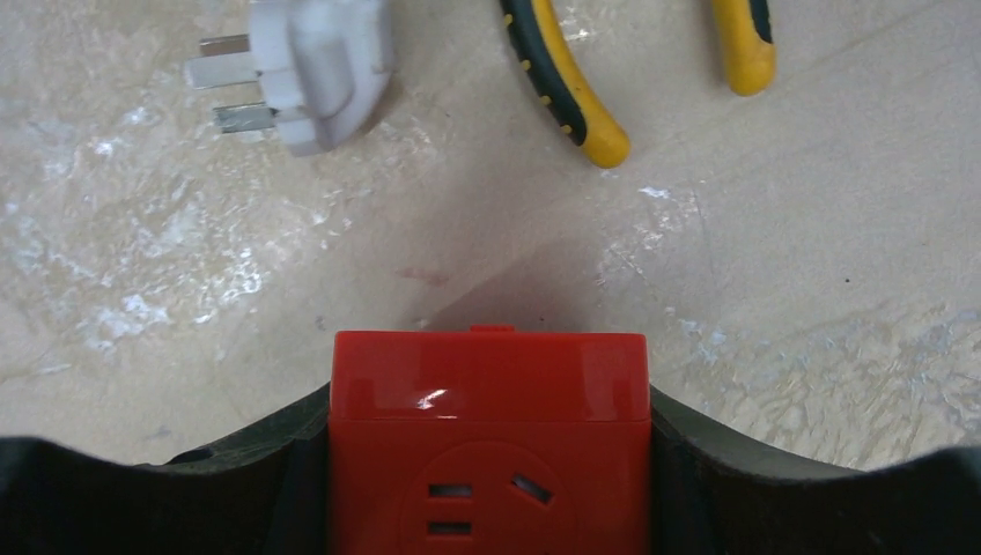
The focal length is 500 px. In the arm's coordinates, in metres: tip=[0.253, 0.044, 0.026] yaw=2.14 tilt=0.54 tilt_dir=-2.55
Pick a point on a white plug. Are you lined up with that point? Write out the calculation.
White plug: pixel (315, 52)
Spot straight below the gripper: (493, 372)
Offset right in the image ≈ -0.037 m
Offset up in the image ≈ 0.084 m
Image right, in the arm's axes = (cos(yaw), sin(yaw)) = (cos(2.14), sin(2.14)) = (-0.539, 0.842)
Image up, in the arm's axes = (-sin(yaw), cos(yaw)) = (-0.842, -0.539)
Move = offset right × image right + offset up × image up = -0.037 × (-0.539, 0.842) + 0.084 × (-0.842, -0.539) = (-0.051, -0.076) m
Target = tip + move = (0.253, 0.044) + (-0.051, -0.076) = (0.202, -0.032) m
Length of the move = √((-0.051)² + (-0.076)²) = 0.092 m
Lined up (within 0.02 m)? 0.092 ≥ 0.02, so no
